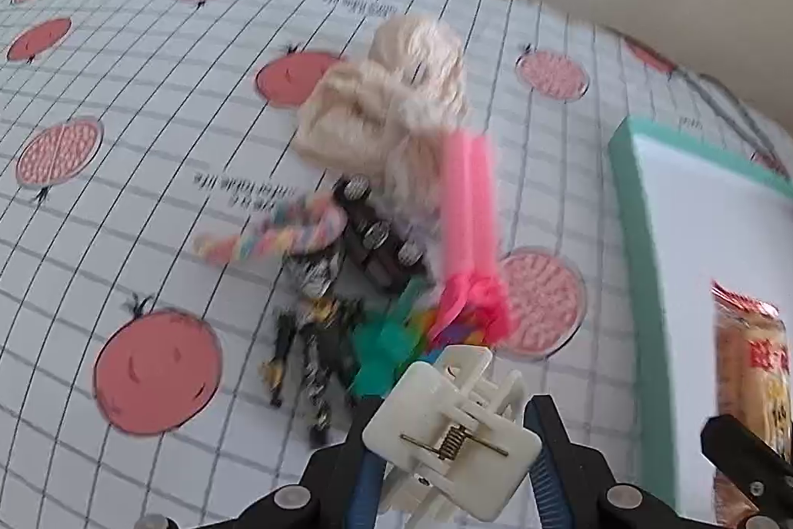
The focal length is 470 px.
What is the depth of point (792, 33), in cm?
39.8
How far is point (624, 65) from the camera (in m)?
0.398
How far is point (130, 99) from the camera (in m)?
0.253
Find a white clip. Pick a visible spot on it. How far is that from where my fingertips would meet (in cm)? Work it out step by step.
Where the fingertips would meet: at (451, 412), depth ≈ 13.1 cm
White clip: at (455, 441), depth ≈ 9.8 cm
Ahead = object depth − fingertip depth = 9.8 − 13.1 = -3.3 cm
Right of the fingertips ≈ 0.1 cm
Down from the fingertips ≈ -0.2 cm
Distance = √(ahead² + right² + down²) = √((-3.3)² + 0.1² + (-0.2)²) = 3.3 cm
